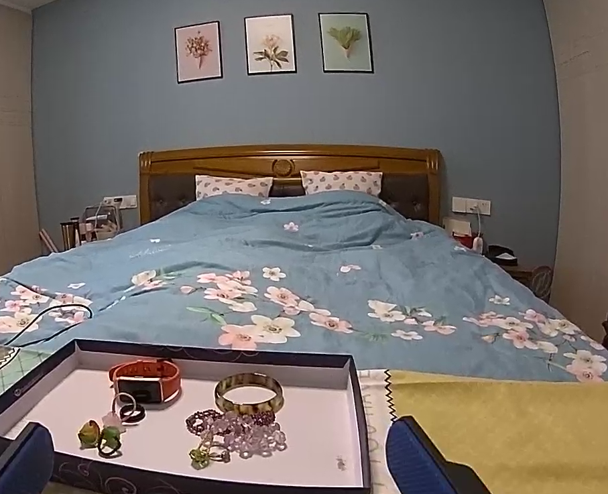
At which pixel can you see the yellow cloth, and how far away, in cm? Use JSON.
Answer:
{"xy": [550, 450], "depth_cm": 27.1}

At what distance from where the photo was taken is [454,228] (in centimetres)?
237.2

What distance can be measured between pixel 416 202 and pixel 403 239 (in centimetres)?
55.5

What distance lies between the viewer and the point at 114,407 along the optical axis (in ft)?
0.977

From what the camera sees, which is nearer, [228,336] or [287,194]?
[228,336]

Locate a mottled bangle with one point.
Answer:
[249, 392]

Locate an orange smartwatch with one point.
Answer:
(146,378)

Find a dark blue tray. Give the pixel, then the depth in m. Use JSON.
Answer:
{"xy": [202, 486], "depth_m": 0.206}

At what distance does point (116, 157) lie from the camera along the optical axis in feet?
8.177

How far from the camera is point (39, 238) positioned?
2618mm

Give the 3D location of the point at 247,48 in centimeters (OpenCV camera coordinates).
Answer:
(-28.4, -122.7, 231.2)

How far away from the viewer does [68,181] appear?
255.4 cm

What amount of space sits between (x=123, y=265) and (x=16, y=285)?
336 millimetres

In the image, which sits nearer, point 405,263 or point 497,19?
point 405,263

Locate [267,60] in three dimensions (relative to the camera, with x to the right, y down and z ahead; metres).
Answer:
(-0.168, -1.134, 2.318)

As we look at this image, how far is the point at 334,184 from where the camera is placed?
85.16 inches

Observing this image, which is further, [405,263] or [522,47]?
[522,47]

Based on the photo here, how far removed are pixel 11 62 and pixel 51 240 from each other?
1.415 m

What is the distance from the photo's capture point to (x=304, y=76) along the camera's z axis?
91.38 inches

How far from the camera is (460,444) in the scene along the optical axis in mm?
292

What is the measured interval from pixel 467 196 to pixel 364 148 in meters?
0.686
